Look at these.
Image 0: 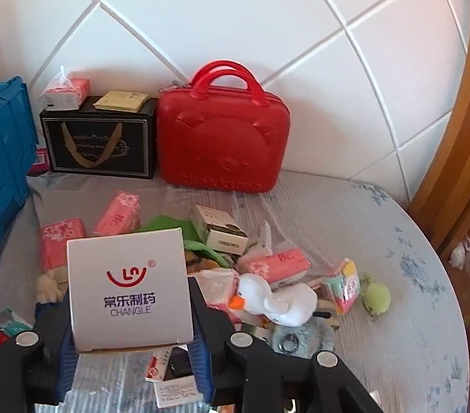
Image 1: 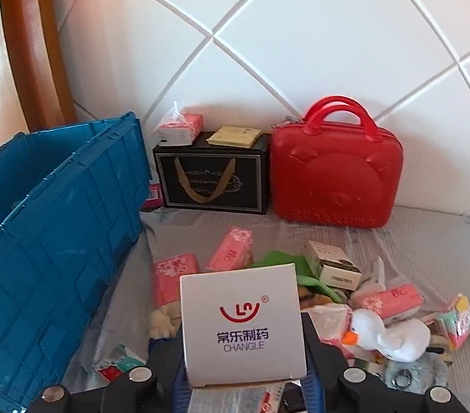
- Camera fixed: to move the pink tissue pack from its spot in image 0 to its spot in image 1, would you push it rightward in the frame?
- yes
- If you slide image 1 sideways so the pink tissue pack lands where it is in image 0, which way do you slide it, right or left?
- left
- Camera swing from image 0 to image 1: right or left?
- left
